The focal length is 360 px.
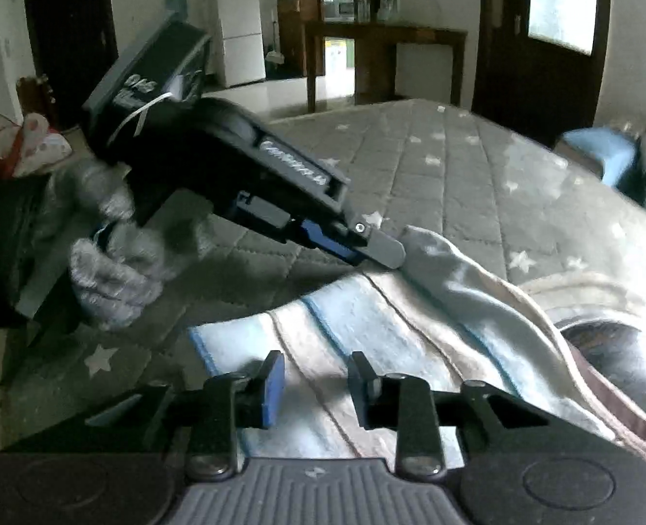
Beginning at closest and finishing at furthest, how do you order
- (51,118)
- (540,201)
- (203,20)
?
(540,201) < (51,118) < (203,20)

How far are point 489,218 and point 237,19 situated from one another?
4080 millimetres

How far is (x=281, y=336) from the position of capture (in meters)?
0.182

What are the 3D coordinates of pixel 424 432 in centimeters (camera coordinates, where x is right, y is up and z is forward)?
(2.1, -3.4, 6.5)

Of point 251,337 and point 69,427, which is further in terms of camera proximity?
point 251,337

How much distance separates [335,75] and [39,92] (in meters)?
3.384

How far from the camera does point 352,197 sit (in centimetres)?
33.1

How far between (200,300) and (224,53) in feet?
13.375

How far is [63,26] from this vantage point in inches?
102.92

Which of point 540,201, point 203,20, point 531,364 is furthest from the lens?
point 203,20

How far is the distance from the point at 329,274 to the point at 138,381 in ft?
0.470

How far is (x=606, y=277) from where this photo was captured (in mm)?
242

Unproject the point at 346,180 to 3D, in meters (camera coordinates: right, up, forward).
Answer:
(0.012, 0.041, 0.178)

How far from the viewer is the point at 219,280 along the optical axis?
247mm

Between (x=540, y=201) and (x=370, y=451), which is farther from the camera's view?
(x=540, y=201)

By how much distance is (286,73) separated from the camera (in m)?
3.949

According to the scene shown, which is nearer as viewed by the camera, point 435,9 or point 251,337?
point 251,337

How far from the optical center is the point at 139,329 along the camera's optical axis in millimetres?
211

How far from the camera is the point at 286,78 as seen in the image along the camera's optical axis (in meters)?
3.863

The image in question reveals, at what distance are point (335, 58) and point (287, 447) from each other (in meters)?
4.545

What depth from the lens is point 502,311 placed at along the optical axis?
18.5 cm

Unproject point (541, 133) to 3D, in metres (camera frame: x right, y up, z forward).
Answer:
(1.331, 0.794, 1.816)

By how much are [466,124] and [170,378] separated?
537 millimetres
